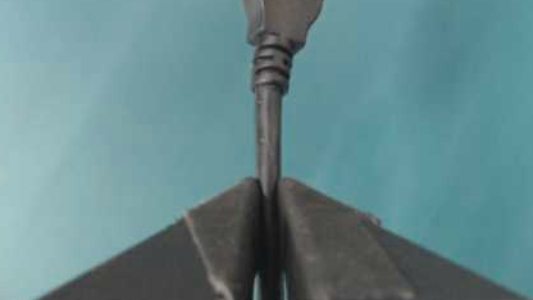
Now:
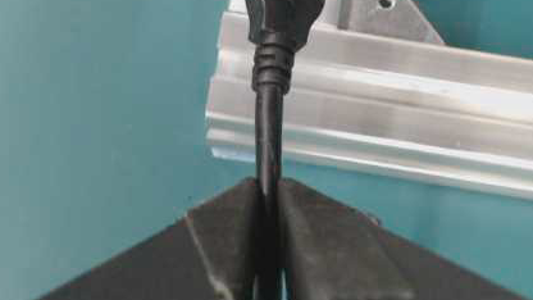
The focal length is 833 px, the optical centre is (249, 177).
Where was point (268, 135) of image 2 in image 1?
moved
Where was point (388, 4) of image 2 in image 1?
out of view
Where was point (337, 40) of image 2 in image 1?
out of view
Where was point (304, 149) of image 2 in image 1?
out of view
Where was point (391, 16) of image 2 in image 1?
out of view
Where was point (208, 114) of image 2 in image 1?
out of view
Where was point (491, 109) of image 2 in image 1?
out of view
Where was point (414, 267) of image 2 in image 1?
on the gripper
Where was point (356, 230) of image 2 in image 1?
on the gripper
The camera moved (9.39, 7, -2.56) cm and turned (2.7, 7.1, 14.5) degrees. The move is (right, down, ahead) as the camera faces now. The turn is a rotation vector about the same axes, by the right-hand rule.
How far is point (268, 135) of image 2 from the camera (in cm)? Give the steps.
In image 1: it moved, so can't triangulate
Depth ≈ 14.1 cm
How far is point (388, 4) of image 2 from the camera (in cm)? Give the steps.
In image 1: out of view, so can't triangulate
Depth ≈ 22.8 cm
